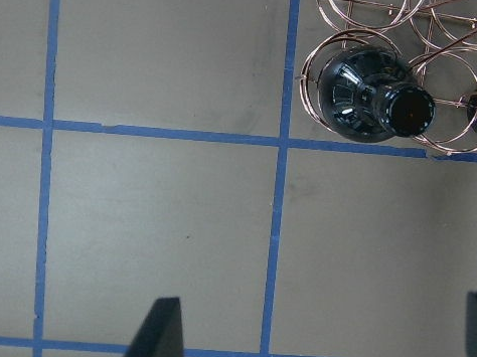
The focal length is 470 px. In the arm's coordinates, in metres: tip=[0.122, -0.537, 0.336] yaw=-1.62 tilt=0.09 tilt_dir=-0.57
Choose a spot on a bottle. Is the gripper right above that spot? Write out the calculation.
Bottle: at (374, 112)
Where the gripper would land: (286, 182)
Error right in the image: about 0.043 m
Error up in the image: about 0.067 m
Image right, in the arm's axes = (cos(yaw), sin(yaw)) = (cos(-1.62), sin(-1.62)) = (-0.049, -0.999)
Image up, in the arm's axes = (-sin(yaw), cos(yaw)) = (0.999, -0.049)
Move = error right * image right + error up * image up = 0.043 * (-0.049, -0.999) + 0.067 * (0.999, -0.049) = (0.065, -0.046) m
Goal = tip + move = (0.122, -0.537) + (0.065, -0.046) = (0.187, -0.583) m
Distance to move = sqrt(0.065^2 + (-0.046)^2) = 0.080 m
Lined up (within 0.02 m)? 0.080 >= 0.02, so no
